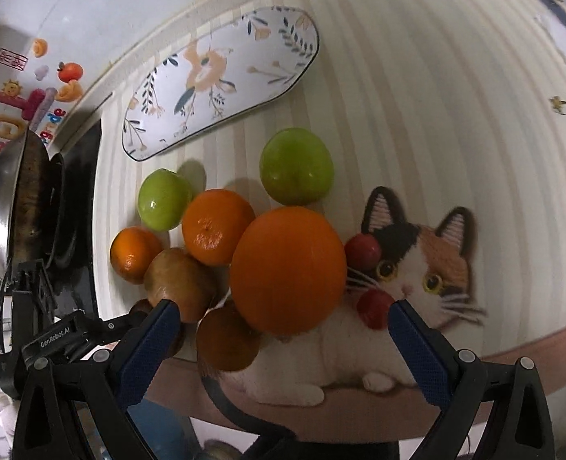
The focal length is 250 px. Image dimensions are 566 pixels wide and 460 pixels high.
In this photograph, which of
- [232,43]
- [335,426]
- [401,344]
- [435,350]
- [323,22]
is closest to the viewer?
[435,350]

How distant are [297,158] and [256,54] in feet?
0.554

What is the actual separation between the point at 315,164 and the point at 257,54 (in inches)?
6.87

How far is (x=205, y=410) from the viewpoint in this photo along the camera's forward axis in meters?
0.230

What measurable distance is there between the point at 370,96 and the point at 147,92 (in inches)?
11.77

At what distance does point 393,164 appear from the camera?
0.183 meters

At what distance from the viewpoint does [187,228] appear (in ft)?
0.635

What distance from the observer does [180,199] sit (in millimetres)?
220

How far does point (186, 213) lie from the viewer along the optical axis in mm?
197

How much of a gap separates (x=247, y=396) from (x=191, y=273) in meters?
0.138

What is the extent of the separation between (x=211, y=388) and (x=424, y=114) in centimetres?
34.1

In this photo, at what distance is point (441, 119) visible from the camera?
0.552 ft

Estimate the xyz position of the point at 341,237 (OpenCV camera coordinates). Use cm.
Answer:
(4.6, 0.6, 19.5)

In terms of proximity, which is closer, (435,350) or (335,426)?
(435,350)

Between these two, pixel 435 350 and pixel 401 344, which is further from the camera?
pixel 401 344

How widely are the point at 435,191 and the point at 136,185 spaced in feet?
1.117

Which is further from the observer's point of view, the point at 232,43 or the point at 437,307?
the point at 232,43

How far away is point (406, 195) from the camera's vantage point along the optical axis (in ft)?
0.582

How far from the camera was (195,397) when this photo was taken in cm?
23.7

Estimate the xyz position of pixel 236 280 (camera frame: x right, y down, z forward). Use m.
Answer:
(-0.029, 0.032, 0.154)

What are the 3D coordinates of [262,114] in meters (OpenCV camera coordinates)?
(-0.020, -0.113, 0.229)

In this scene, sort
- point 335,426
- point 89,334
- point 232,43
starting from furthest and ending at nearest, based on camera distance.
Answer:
point 232,43
point 335,426
point 89,334

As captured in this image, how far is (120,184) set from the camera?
1.025ft
